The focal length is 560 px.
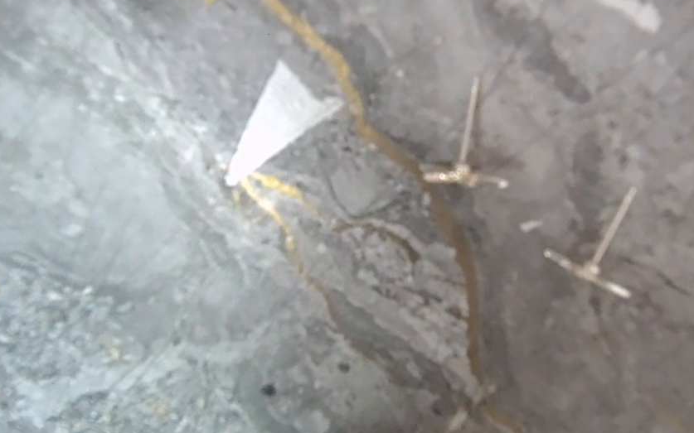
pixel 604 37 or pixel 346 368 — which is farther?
pixel 346 368

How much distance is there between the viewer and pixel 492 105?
0.07m

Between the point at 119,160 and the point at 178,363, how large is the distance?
3.4 cm

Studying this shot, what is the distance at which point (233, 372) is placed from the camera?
3.78 inches

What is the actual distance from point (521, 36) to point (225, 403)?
0.07 metres

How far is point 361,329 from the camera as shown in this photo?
89mm

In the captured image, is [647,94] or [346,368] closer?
[647,94]

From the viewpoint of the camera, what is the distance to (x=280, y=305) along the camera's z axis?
0.294 feet

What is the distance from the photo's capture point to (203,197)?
0.277ft

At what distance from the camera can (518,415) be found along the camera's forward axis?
0.09m

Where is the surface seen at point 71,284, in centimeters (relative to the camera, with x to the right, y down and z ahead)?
(-4.4, 1.0, 9.4)

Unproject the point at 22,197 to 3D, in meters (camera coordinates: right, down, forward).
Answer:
(-0.049, -0.003, 0.089)

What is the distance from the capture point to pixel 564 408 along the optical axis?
8.9 cm

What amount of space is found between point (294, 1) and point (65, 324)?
0.209 ft

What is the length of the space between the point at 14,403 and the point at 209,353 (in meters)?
0.04

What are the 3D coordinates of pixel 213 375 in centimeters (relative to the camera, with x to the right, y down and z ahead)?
(-2.2, 2.5, 9.7)

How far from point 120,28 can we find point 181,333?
45 mm

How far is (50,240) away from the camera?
91 mm

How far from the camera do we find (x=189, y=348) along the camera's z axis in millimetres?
96

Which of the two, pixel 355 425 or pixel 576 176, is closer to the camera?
pixel 576 176

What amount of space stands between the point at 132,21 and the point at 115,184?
2.3 cm
